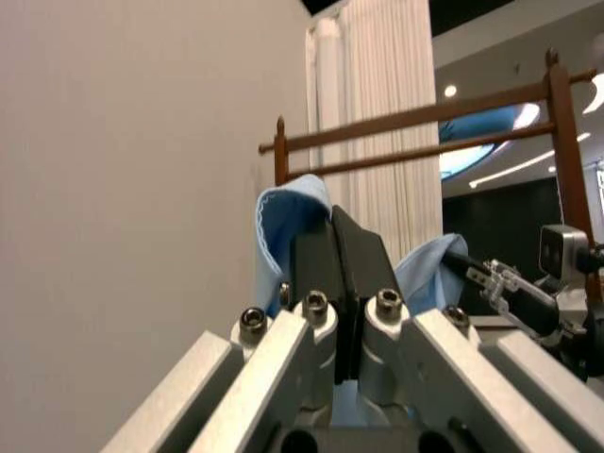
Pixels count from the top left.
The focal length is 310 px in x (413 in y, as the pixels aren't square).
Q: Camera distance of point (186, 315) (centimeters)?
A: Approx. 71.9 centimeters.
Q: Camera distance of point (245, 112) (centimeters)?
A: Approx. 97.9 centimeters.
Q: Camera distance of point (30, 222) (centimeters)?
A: Approx. 47.2 centimeters.
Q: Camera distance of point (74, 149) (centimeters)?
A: Approx. 54.4 centimeters.
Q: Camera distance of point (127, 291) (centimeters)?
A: Approx. 60.0 centimeters.
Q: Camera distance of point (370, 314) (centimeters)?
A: Approx. 9.5 centimeters.
